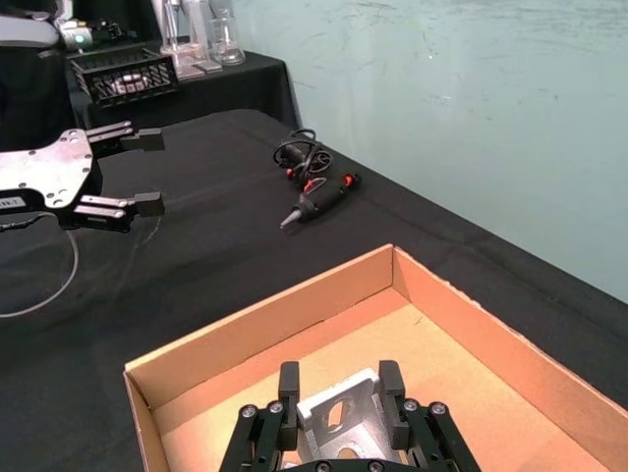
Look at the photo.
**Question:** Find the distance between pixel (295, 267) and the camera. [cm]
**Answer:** 36.4 centimeters.

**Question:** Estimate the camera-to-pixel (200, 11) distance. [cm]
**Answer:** 111.7 centimeters.

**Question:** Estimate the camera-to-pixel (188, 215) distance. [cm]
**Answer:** 45.5 centimeters.

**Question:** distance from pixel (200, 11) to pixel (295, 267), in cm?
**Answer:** 104.6 centimeters.

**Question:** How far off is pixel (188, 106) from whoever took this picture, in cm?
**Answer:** 109.7 centimeters.

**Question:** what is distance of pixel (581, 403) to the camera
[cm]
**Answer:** 20.7 centimeters.

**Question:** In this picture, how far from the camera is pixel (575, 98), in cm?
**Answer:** 53.3 centimeters.

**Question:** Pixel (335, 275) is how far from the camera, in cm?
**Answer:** 29.2 centimeters.

